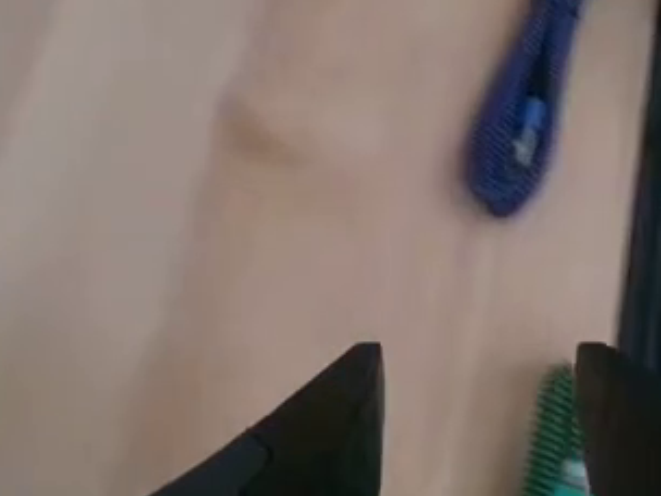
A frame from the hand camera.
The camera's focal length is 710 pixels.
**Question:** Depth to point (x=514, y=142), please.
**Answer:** Point (x=514, y=142) sits about 0.221 m away.

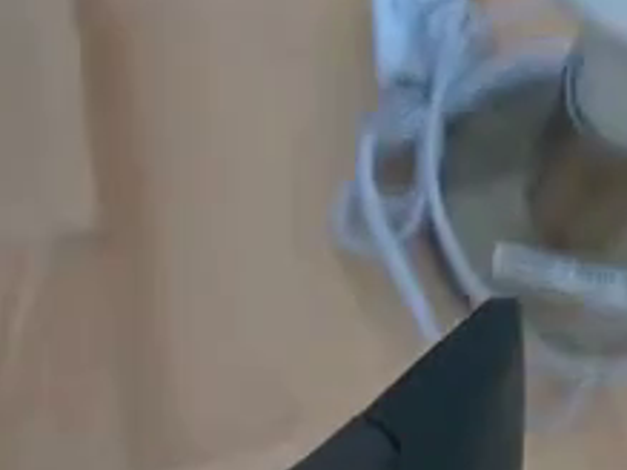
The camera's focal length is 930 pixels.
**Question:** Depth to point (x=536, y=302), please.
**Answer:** Point (x=536, y=302) sits about 0.273 m away.

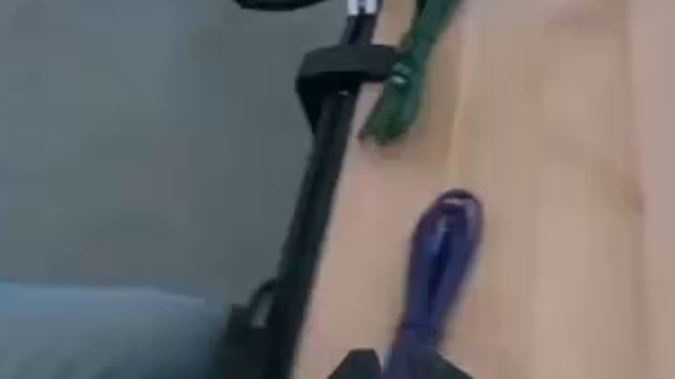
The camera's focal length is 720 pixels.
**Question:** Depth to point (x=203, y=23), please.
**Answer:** Point (x=203, y=23) sits about 2.098 m away.

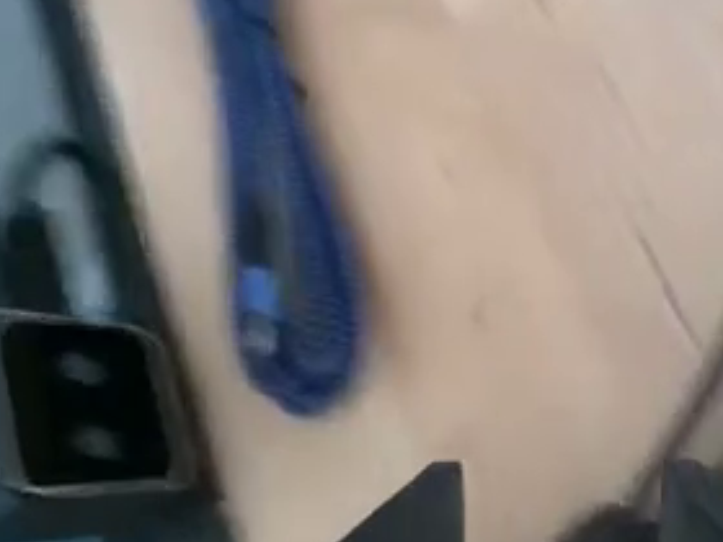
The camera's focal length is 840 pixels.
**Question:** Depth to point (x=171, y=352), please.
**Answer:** Point (x=171, y=352) sits about 0.223 m away.

